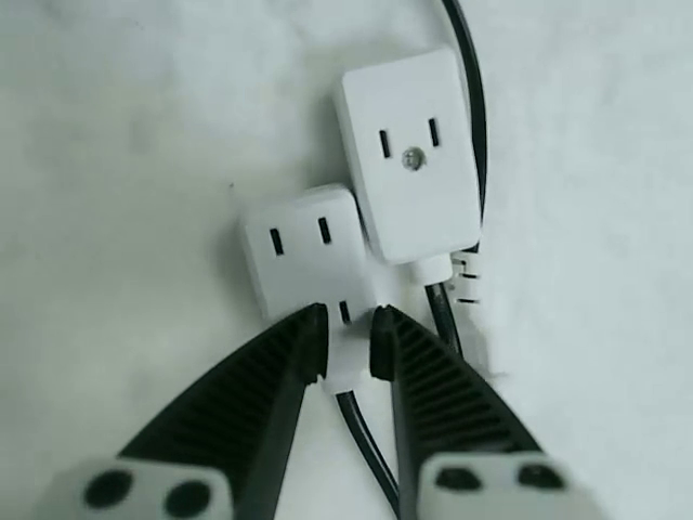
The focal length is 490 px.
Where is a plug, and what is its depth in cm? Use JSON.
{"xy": [304, 246], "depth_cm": 13.0}
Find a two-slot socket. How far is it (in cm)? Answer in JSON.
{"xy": [323, 226], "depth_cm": 13.0}
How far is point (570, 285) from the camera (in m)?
0.155
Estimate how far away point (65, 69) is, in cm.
13.8
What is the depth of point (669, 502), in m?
0.169
